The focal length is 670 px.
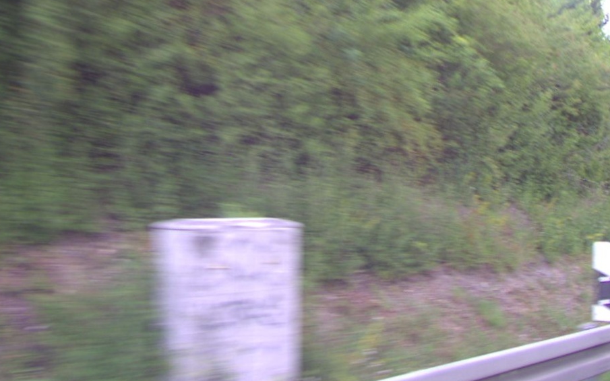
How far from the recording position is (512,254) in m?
10.4

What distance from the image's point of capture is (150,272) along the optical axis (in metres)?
4.72

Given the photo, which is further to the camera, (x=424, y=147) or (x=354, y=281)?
(x=424, y=147)

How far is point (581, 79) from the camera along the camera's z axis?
54.4ft

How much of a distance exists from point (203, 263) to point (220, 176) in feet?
10.4

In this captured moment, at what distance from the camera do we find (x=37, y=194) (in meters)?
6.09

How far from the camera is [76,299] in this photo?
5.19m

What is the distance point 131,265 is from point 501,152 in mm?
10613

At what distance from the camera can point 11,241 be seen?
591 centimetres

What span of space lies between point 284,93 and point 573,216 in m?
7.12

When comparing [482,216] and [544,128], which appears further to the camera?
[544,128]

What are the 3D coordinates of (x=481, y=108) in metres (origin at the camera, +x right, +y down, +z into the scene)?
(3.30, -1.50, 13.26)

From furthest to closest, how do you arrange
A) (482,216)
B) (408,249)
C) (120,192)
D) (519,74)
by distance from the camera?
(519,74) > (482,216) > (408,249) > (120,192)

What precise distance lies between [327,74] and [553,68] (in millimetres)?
7238

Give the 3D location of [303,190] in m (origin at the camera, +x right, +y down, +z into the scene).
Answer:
(-0.03, 0.01, 7.69)

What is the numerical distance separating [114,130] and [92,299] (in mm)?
2584

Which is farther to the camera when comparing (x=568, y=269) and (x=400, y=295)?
(x=568, y=269)

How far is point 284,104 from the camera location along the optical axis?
921 centimetres

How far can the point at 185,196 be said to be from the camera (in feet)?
24.5

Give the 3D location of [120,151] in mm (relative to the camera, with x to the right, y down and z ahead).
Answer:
(-2038, -416, 7224)

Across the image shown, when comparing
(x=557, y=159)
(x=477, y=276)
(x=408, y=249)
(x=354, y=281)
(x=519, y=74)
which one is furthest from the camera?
(x=557, y=159)

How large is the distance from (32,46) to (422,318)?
5031 millimetres

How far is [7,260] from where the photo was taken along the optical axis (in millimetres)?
5748
